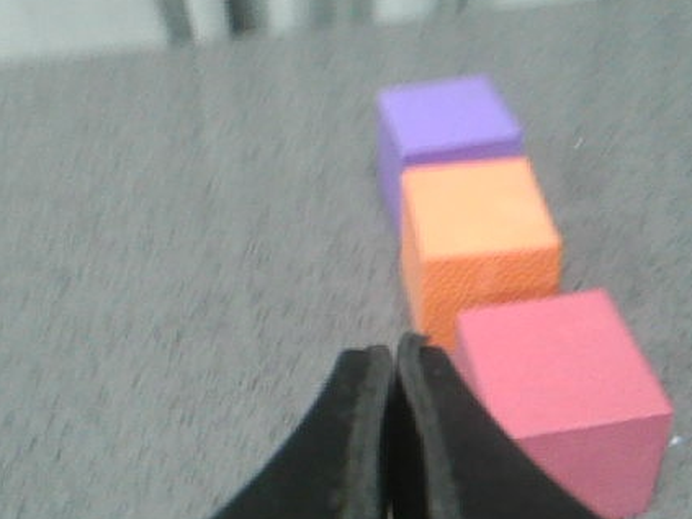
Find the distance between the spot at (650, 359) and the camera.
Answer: 35.2 cm.
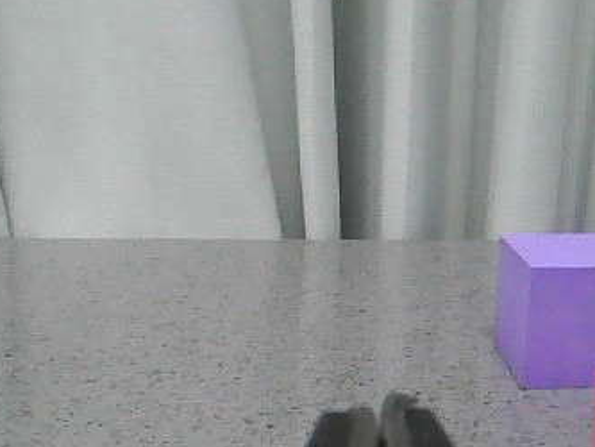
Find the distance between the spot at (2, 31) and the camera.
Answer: 64.4 cm.
